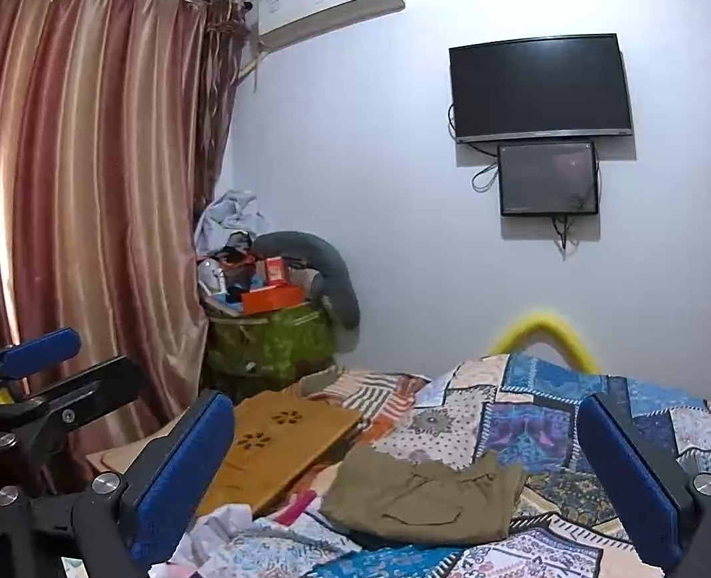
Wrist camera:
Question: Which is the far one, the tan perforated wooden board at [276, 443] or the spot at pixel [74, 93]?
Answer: The spot at pixel [74, 93] is the farther one.

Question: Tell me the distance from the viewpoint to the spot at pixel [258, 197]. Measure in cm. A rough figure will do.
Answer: It's about 227 centimetres away.

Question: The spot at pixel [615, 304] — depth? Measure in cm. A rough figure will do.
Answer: About 144 centimetres.

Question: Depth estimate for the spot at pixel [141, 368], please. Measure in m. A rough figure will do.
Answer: About 1.66 metres.

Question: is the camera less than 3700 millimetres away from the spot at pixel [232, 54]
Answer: Yes

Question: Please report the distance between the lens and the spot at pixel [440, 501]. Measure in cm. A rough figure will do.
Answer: Somewhere near 55 centimetres.

